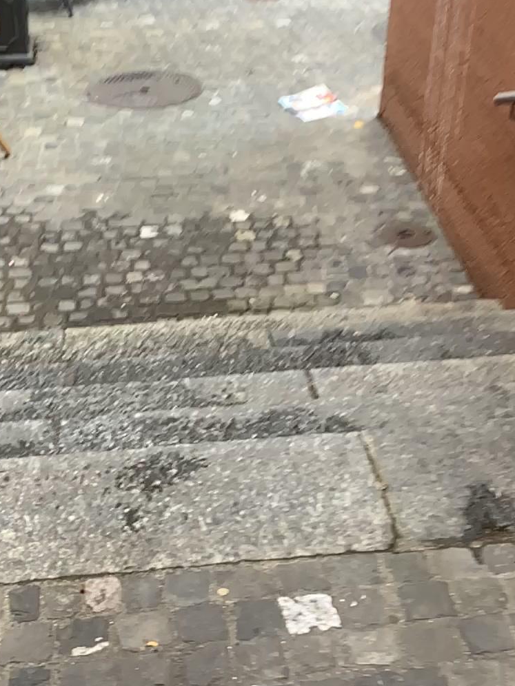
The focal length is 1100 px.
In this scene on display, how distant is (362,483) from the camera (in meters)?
2.43

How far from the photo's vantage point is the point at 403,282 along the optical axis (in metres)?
4.82

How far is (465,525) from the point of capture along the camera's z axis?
7.61 ft

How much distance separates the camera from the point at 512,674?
1.97 metres

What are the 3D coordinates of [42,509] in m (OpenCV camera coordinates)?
(-0.46, 0.36, 2.35)

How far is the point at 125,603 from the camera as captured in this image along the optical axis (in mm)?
2119

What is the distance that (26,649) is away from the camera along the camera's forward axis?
2.01 metres

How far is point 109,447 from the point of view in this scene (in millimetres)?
2624

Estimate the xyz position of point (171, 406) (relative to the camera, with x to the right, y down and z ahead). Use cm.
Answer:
(-23, 17, 298)

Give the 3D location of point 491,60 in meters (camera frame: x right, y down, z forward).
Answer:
(0.94, -1.14, 4.46)

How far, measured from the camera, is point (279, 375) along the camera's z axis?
10.9 feet

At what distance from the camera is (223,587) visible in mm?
2162
